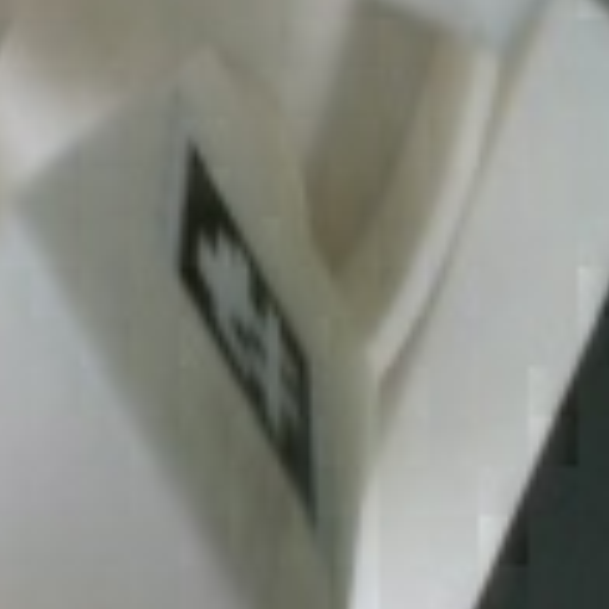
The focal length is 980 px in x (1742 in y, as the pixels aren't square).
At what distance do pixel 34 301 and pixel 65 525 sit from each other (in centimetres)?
1.0

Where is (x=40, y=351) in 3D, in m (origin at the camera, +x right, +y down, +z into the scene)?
(-0.019, 0.002, 0.068)

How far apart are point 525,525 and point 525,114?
6.4 cm

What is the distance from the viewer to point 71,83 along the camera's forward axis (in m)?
0.155

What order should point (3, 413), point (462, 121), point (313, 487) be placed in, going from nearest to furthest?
1. point (3, 413)
2. point (313, 487)
3. point (462, 121)

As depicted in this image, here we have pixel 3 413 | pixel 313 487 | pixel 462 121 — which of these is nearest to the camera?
pixel 3 413

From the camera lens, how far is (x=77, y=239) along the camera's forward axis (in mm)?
74

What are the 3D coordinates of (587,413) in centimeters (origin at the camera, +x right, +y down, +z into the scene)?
(5.0, 1.1, 18.3)

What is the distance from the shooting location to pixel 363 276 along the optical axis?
154 mm

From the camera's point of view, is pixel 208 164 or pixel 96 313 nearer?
pixel 96 313

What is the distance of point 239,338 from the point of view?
9.6 cm

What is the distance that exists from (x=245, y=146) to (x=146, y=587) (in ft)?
0.171

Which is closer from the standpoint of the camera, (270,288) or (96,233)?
(96,233)

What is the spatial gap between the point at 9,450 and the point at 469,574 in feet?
0.315

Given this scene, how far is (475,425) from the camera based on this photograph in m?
0.146

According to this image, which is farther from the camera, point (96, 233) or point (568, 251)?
point (568, 251)

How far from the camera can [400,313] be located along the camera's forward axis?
5.56 inches

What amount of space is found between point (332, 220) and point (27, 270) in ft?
0.316

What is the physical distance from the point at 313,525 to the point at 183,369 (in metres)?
0.019

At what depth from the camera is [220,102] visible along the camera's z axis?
0.377 feet

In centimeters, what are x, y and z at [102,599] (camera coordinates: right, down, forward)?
(-1.5, 1.3, 7.3)

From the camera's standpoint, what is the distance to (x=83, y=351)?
0.069m

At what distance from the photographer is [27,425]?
7.0cm
